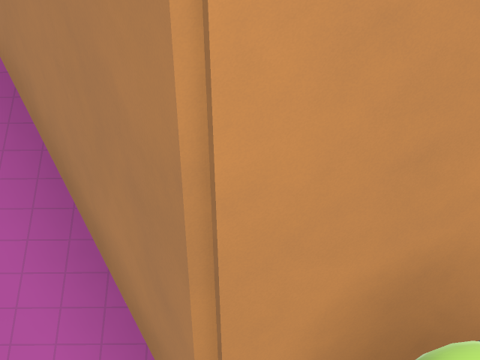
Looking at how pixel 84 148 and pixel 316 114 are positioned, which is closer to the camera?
pixel 316 114

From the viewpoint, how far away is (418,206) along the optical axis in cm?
37.9

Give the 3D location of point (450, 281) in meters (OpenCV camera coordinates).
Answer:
(0.077, 0.037, 0.422)

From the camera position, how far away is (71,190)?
1.686ft

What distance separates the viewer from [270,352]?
400 mm

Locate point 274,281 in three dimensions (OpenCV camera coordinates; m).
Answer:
(0.011, 0.033, 0.371)

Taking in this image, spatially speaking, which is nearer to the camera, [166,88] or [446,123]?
[166,88]

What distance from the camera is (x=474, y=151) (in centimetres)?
37.2

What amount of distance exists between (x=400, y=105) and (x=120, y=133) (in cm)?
9.6

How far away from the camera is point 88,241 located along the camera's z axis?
0.51m

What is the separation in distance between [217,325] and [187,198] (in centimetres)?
6.5

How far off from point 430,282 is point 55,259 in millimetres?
171

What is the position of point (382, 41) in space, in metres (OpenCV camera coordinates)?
(0.039, -0.038, 0.316)

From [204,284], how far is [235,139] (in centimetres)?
6.4

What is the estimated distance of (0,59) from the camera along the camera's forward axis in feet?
1.94

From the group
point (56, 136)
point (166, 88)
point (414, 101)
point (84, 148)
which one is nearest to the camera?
point (166, 88)

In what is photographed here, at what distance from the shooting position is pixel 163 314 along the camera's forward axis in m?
0.41

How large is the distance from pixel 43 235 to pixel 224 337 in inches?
6.08

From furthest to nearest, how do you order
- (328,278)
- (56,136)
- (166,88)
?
(56,136) → (328,278) → (166,88)

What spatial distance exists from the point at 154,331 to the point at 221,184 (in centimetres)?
13.0

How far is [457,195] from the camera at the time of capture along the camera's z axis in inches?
15.14

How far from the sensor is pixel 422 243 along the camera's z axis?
1.297ft
